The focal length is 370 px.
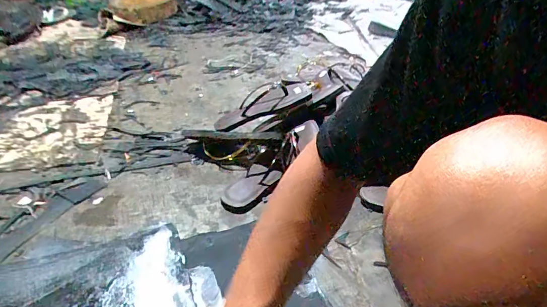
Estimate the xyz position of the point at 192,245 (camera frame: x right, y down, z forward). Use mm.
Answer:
(-137, 155, 615)

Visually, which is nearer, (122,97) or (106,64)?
(122,97)

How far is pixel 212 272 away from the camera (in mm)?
571

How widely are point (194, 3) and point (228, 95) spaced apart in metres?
1.027

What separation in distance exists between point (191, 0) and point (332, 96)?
1.410 meters

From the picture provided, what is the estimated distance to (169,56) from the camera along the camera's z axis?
4.795ft

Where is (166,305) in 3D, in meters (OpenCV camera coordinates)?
(-0.151, 0.217, 0.520)

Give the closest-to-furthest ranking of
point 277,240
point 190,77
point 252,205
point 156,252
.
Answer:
point 277,240
point 156,252
point 252,205
point 190,77

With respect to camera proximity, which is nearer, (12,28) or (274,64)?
(274,64)

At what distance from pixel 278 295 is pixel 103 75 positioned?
121.0cm

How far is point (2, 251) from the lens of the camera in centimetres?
59.4

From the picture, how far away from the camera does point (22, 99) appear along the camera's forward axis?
1.141 metres

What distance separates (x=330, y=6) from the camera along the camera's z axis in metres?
1.965

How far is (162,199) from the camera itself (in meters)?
0.731

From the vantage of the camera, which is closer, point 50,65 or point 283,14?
point 50,65

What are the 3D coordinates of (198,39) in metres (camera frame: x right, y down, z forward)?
(-0.334, -0.507, 1.625)

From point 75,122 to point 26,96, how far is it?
0.994 feet

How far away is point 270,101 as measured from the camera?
845 millimetres

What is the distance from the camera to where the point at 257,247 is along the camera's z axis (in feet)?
1.148

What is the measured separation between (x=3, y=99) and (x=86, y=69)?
0.902 ft

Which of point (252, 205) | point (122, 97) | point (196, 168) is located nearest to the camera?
point (252, 205)

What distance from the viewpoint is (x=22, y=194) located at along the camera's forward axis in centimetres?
73.7

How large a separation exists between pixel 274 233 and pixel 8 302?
423 mm
